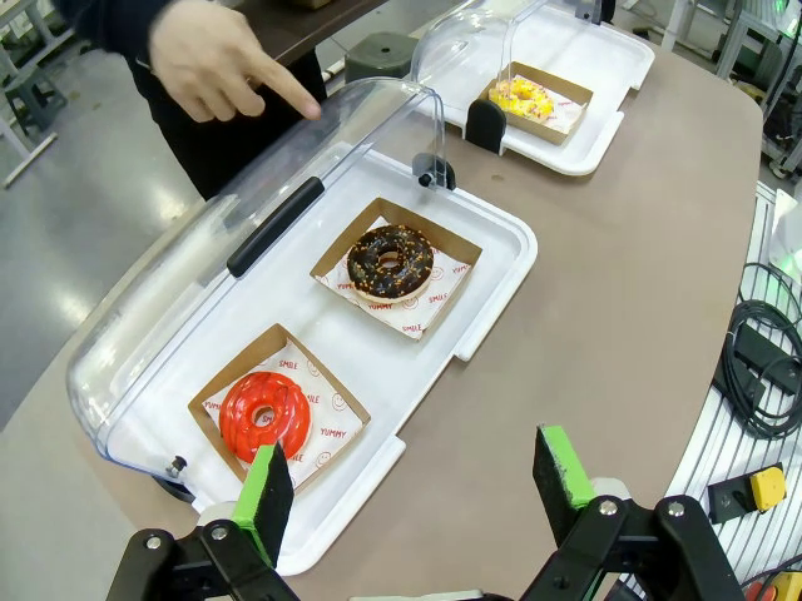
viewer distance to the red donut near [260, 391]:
42.2 centimeters.
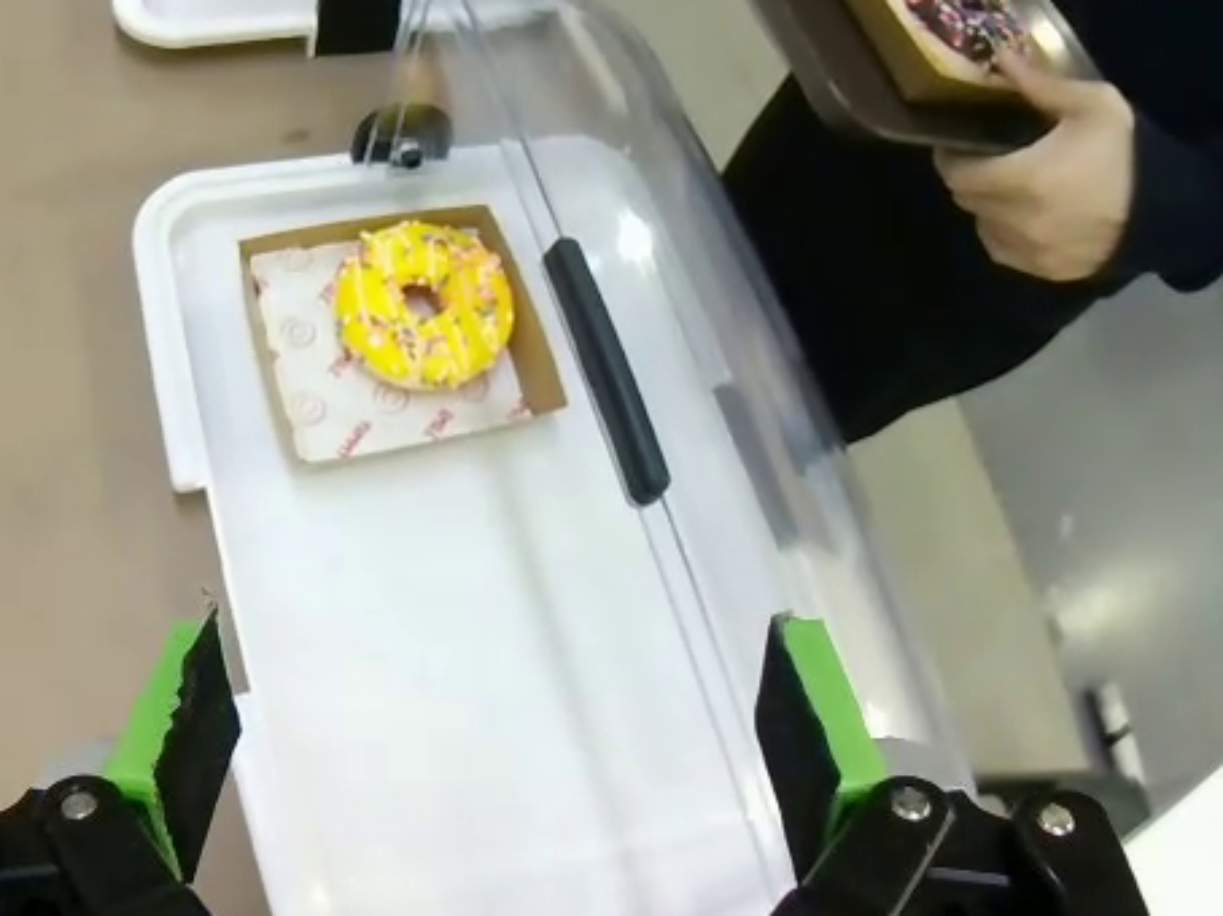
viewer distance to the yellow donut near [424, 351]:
48.6 centimeters.
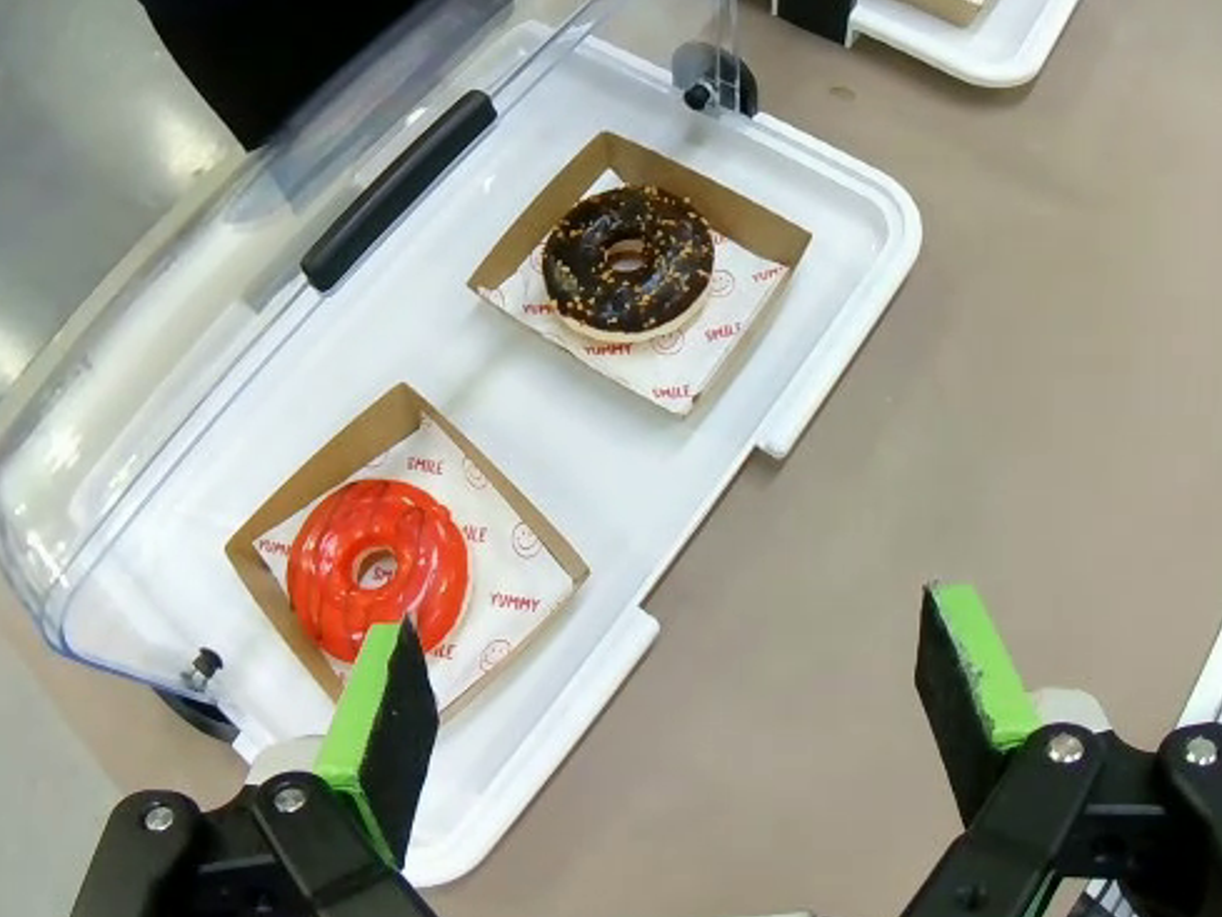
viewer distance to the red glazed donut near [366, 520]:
42.0 centimeters.
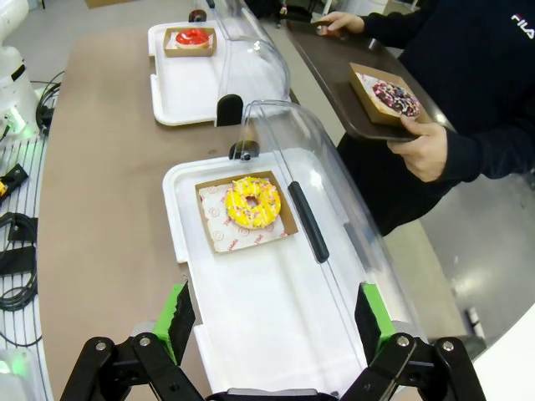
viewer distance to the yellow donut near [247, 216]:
49.0 centimeters.
